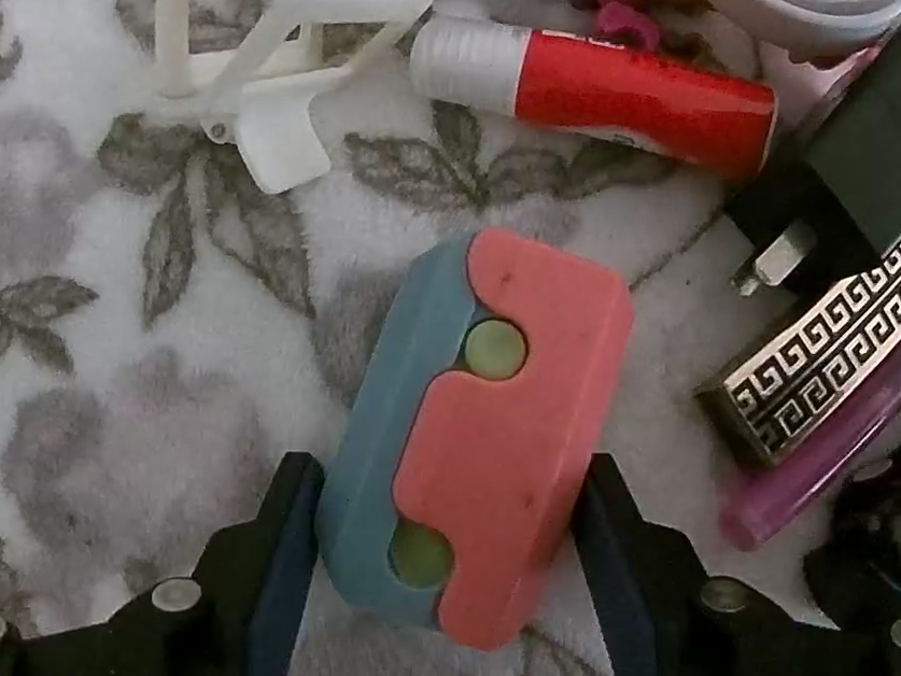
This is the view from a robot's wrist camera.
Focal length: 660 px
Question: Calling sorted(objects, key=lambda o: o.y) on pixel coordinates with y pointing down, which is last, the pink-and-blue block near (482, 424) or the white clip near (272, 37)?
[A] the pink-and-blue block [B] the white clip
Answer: [A]

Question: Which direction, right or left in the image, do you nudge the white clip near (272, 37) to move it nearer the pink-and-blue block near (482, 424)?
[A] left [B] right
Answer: [B]

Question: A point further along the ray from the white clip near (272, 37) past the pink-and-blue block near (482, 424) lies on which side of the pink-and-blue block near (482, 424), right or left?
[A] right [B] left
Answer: [A]

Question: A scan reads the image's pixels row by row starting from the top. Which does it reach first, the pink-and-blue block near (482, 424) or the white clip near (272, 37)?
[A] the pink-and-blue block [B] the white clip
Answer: [B]

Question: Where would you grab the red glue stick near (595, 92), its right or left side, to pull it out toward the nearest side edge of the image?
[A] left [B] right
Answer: [B]

